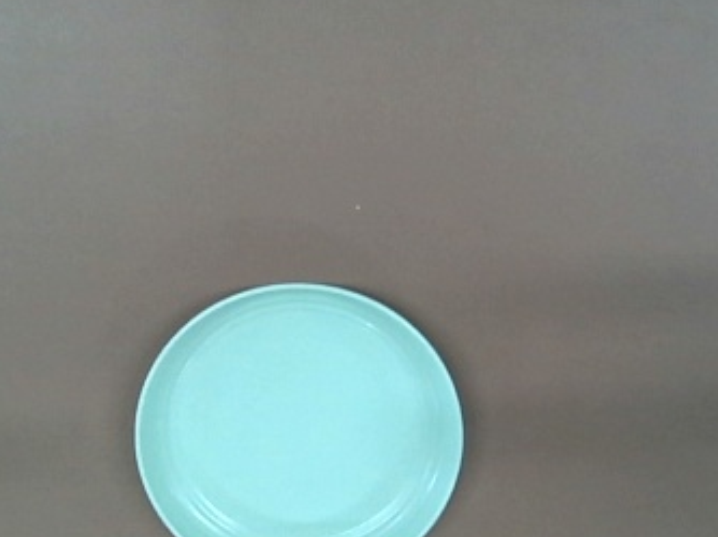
Camera-to-pixel (494, 270) range? No need to be exact. Answer: It's about 51 cm away.
How far from the camera would you say pixel (78, 74) is? No need to be exact. Answer: Estimated at 48 cm.
Can you tell if pixel (589, 257) is more than 69 cm away from the camera? Answer: No.
I want to know how far pixel (557, 359) is from the camera. No need to be exact. Answer: 52 cm, roughly.
Please tell me the depth of pixel (477, 438) as seen from the camera. No need to be exact. Answer: Approximately 53 cm.
Depth of pixel (389, 285) from the viewer? No need to be exact. Answer: Roughly 51 cm from the viewpoint.
Distance of pixel (393, 158) from camera < 100 cm? Answer: Yes.
